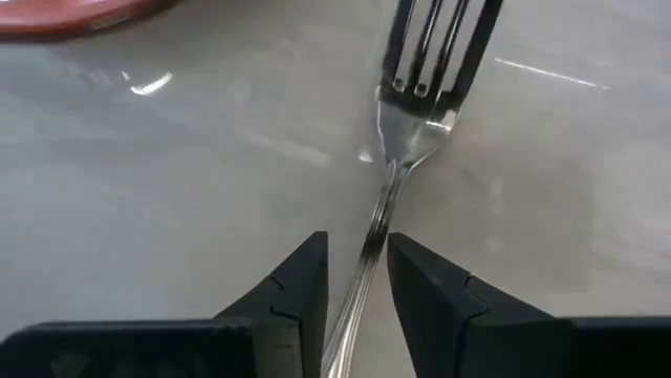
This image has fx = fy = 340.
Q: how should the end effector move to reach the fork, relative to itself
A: right 1.6 centimeters / up 4.2 centimeters / forward 1.5 centimeters
